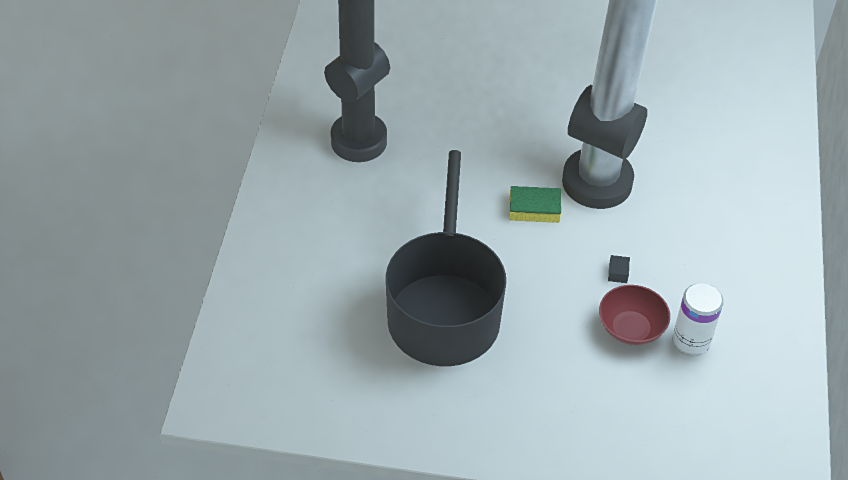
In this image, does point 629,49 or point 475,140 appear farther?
point 475,140

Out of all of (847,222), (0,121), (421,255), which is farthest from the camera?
(0,121)

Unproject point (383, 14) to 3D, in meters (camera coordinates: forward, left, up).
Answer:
(2.876, 0.084, 0.467)

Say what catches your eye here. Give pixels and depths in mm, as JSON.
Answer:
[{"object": "pot", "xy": [445, 290], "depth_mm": 2414}, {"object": "block", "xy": [619, 269], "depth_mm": 2426}]

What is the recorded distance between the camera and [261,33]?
407.6 centimetres

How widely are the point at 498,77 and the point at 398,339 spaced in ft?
2.253

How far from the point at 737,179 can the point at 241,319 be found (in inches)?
37.80

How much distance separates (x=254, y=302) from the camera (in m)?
2.394

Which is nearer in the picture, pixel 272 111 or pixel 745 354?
pixel 745 354

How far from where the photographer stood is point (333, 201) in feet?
8.350

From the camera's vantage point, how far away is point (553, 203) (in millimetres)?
2512

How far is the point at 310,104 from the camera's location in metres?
2.704

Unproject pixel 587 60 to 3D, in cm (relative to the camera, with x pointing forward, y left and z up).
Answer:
(279.9, -33.0, 36.2)

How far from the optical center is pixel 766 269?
2.462m

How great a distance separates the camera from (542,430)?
7.350 ft

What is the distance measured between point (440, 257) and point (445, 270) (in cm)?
3.6

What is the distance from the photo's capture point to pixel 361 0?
2.331 m

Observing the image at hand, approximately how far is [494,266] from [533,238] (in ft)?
0.592
